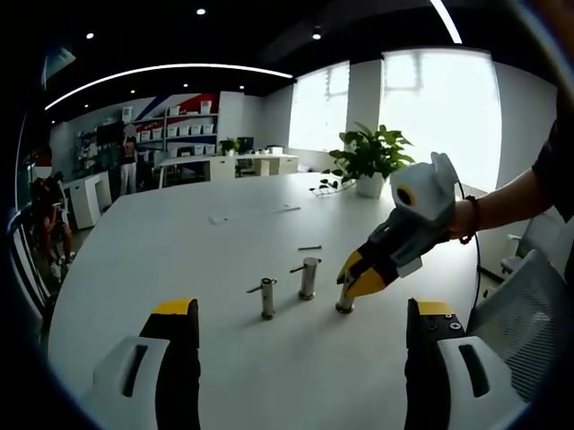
Tell me if point (x=344, y=73) is farther away than point (x=423, y=283). Write 1 for yes and 0 for no.
1
At what distance from the camera does point (x=405, y=134) appear?
~2.20 meters
At what distance from the camera does point (x=232, y=118) appear?
~4.75 meters
nearer the camera? point (x=210, y=356) or point (x=213, y=108)
point (x=210, y=356)
Point (x=402, y=82) is how far from the camera?
~1.99 meters
